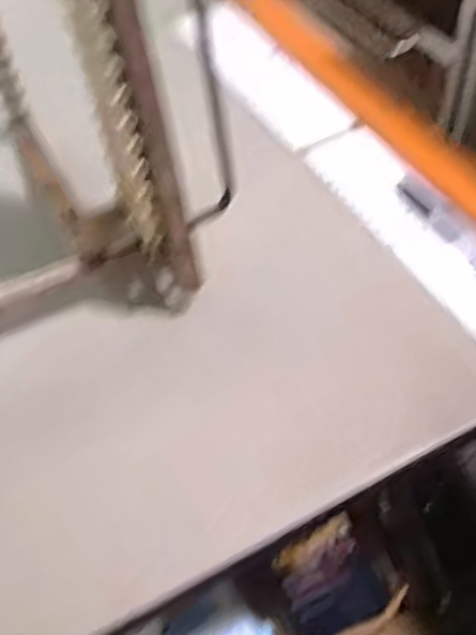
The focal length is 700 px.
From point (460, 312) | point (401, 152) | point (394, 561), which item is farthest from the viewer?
point (394, 561)

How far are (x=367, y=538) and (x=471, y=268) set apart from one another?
23.2 cm

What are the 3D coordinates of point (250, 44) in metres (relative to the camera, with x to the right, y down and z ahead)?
(0.011, -0.227, 0.572)

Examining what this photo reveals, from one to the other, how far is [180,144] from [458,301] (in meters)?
0.18

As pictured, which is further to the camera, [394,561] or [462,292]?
[394,561]

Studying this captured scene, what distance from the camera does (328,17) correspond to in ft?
2.29

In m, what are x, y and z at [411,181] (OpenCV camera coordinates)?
(0.116, -0.092, 0.467)

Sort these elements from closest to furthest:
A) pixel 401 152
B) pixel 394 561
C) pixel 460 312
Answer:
pixel 460 312 → pixel 401 152 → pixel 394 561

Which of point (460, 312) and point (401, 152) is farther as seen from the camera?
point (401, 152)

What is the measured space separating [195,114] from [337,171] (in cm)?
16.3

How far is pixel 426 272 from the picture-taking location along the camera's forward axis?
42.6 cm

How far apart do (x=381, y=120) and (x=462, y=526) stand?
311 millimetres

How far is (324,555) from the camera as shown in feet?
1.72

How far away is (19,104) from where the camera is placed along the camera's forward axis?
0.51 meters

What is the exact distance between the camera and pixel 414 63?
0.66 metres

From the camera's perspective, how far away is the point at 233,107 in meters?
0.53

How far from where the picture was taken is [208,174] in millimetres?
373

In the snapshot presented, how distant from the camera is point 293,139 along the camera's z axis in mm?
505

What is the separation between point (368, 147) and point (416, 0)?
24.9cm

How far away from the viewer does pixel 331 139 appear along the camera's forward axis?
0.51 meters

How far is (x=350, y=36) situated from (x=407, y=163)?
271 mm

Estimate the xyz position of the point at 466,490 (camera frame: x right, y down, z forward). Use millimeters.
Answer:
(176, 132, 549)
